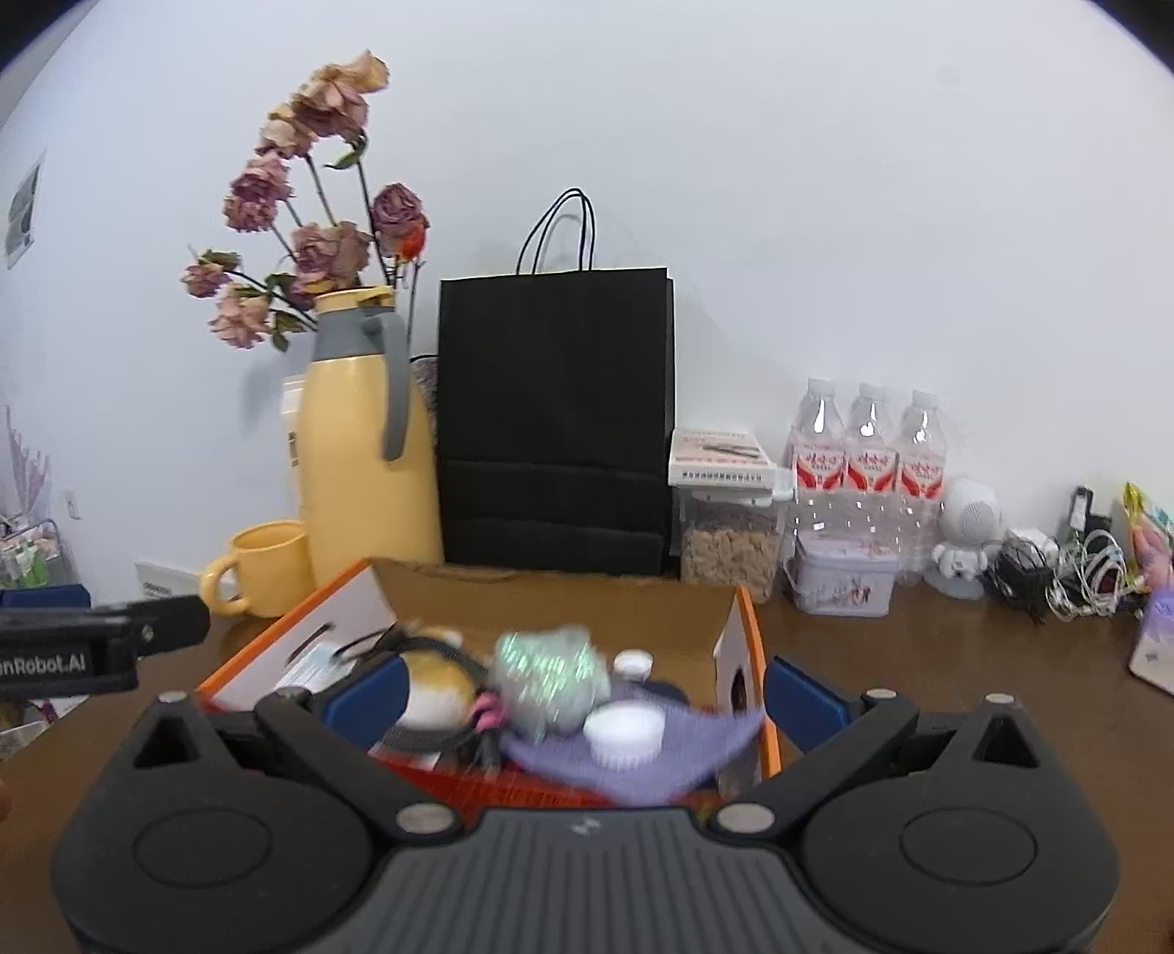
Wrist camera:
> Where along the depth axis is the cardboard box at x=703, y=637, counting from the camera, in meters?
0.433 m
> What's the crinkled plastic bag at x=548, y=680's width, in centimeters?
6.1 cm
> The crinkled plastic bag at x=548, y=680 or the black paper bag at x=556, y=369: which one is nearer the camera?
the crinkled plastic bag
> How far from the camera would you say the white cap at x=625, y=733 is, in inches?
10.2 in
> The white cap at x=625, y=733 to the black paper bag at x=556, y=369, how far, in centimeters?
38.0 cm
